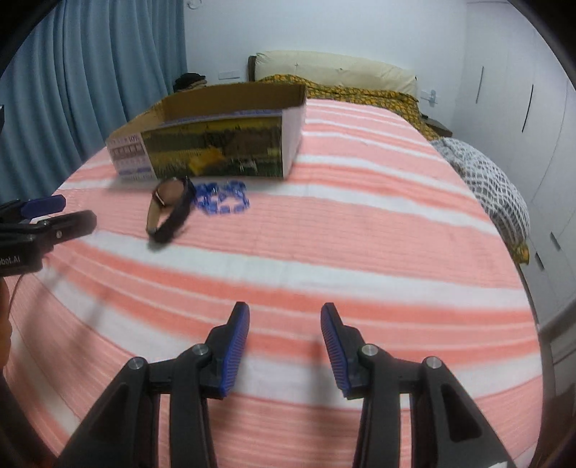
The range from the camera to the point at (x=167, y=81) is 145.1 cm.
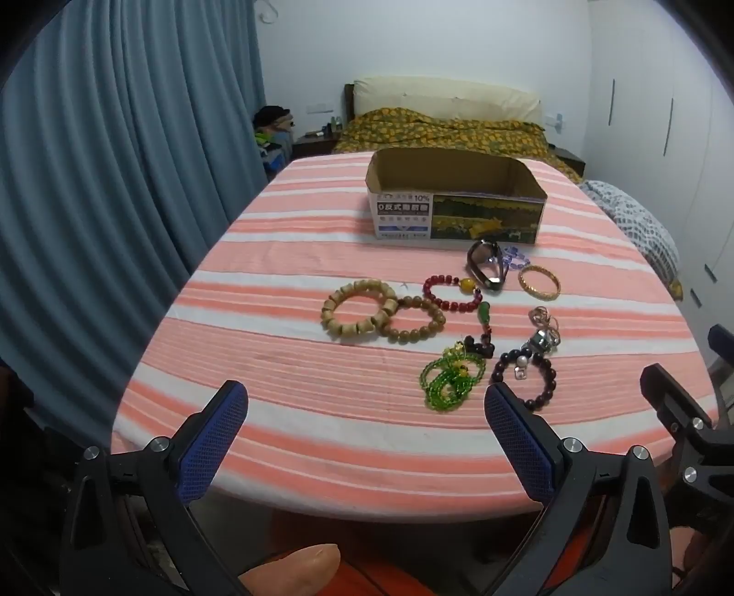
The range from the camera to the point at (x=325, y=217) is 45.8 cm.
